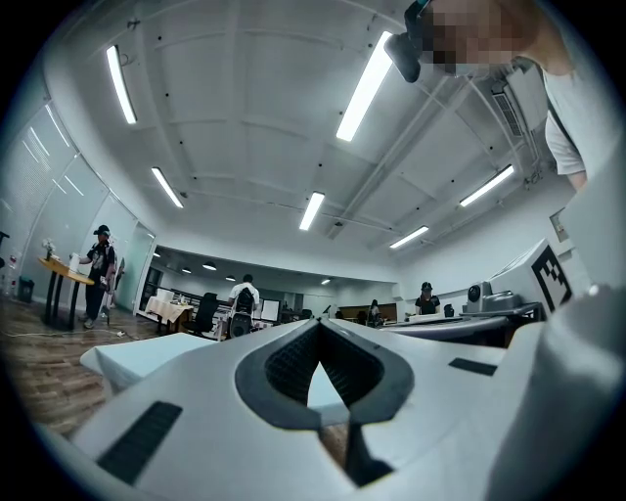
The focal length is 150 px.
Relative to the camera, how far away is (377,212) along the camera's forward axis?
3.60 meters

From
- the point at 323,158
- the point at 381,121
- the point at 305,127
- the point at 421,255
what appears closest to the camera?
the point at 381,121

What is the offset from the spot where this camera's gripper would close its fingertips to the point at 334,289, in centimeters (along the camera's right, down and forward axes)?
(74.6, 164.4, 579.4)

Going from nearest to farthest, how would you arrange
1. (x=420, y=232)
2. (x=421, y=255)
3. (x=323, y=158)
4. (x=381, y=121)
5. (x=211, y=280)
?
(x=381, y=121)
(x=323, y=158)
(x=420, y=232)
(x=421, y=255)
(x=211, y=280)

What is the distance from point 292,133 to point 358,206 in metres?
2.14

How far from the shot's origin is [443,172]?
2.15m

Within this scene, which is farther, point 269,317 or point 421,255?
point 421,255

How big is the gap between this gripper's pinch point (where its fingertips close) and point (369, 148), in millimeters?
2868

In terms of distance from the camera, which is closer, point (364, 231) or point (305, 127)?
point (305, 127)

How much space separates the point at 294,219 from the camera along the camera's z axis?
4.51 metres

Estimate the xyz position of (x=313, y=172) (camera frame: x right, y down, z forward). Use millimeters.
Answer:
(-44, -1563, 2881)

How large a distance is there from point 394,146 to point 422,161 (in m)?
0.69

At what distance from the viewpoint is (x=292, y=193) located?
136.49 inches

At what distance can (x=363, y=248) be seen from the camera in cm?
506.8

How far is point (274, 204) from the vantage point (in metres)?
2.78

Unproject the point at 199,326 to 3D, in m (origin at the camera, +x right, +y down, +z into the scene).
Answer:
(-2.329, 1.574, 2.301)

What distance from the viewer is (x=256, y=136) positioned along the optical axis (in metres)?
2.21

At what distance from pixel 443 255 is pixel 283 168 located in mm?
4930

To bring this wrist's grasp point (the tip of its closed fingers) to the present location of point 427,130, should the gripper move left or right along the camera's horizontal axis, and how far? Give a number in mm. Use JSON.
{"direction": "right", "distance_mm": 1618}

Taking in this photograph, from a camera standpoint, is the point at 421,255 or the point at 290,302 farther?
the point at 290,302

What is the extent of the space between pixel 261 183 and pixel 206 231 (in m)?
2.27

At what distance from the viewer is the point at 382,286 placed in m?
5.74

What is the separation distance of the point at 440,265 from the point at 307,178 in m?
4.45

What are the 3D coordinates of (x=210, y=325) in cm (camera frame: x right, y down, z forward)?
(-211.0, 156.5, 241.4)

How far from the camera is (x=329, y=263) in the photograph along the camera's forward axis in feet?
14.79

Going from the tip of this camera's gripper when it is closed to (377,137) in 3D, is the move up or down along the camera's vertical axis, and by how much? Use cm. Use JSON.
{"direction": "up", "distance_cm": 185.7}

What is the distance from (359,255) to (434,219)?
255.3cm
